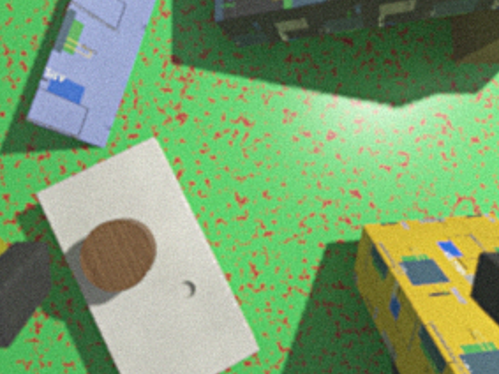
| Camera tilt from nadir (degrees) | 7 |
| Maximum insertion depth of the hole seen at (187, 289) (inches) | 0.2 |
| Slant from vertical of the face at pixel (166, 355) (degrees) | 90 |
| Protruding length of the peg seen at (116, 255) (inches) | 0.9 |
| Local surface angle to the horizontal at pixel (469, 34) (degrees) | 90 |
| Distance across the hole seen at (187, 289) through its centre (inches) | 0.4 |
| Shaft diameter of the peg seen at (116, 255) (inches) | 1.5 |
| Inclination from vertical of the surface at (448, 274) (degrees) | 36 |
